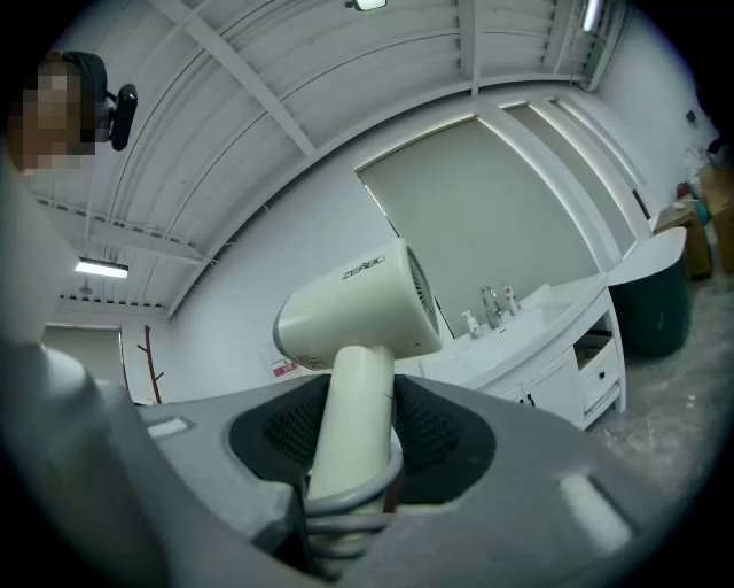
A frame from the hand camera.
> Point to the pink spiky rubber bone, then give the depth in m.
This photo doesn't show any pink spiky rubber bone.
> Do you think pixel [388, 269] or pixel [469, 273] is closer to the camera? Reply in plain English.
Pixel [388, 269] sits closer.
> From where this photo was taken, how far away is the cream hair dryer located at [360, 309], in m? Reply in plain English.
About 0.08m.
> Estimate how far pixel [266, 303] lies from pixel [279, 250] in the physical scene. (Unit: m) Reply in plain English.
Estimated: 0.52m.
